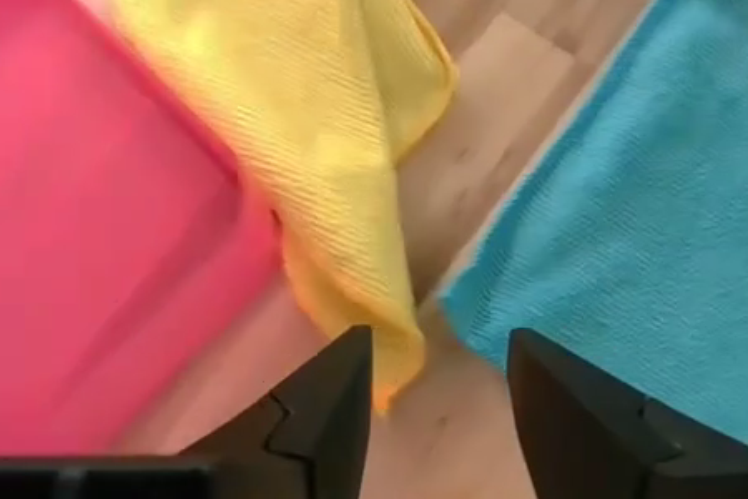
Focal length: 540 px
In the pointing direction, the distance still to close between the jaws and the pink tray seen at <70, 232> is 4.2 inches.
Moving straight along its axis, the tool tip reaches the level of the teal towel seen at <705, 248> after 3.4 inches.
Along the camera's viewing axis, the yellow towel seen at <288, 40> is 6.3 inches out.
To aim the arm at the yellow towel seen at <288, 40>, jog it 1.7 inches left and 2.5 inches up.
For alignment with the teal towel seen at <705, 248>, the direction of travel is right.
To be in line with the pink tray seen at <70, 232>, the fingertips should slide 5.6 inches left.
